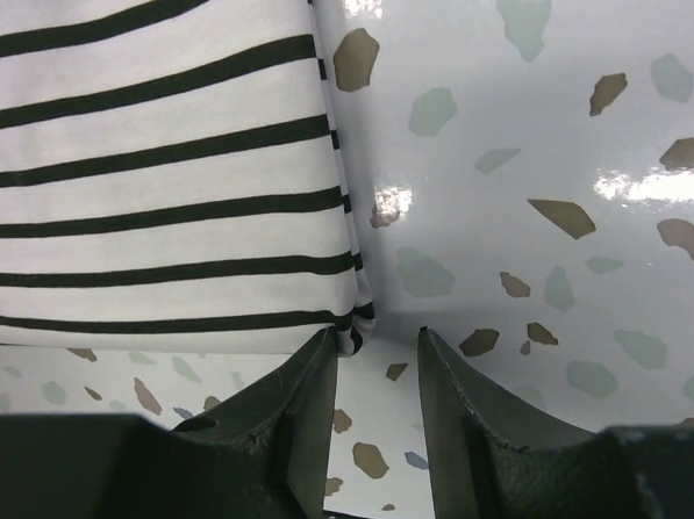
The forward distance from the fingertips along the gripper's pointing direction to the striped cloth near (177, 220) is 1.1 in.
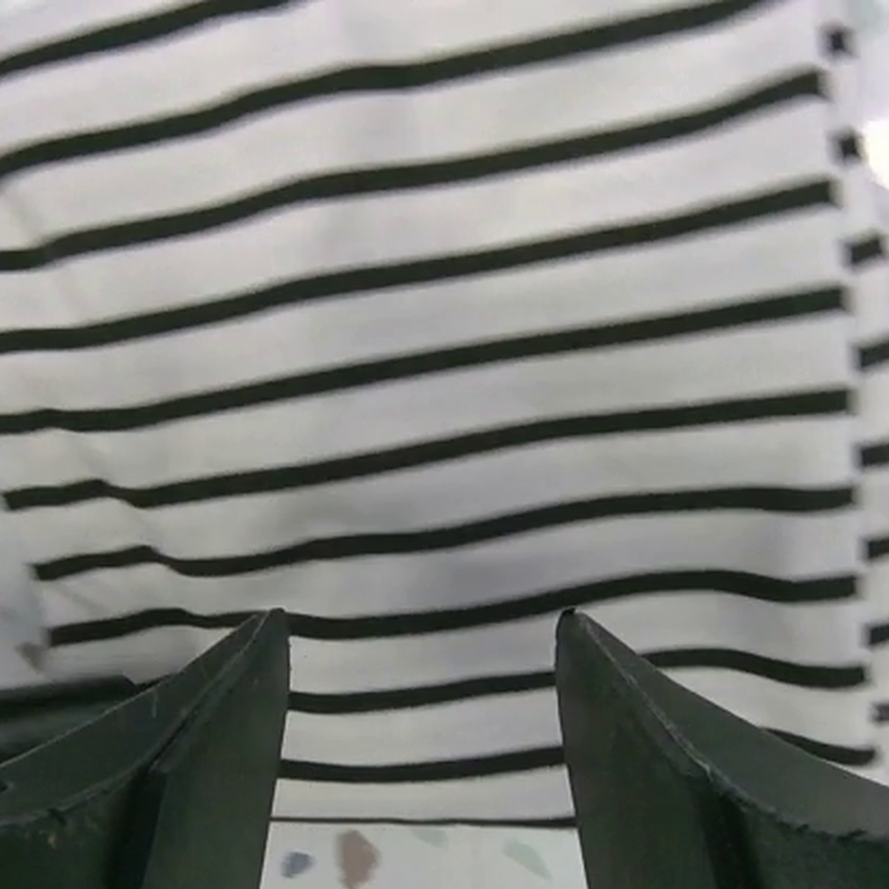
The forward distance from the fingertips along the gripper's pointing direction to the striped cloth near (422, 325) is 3.1 in.
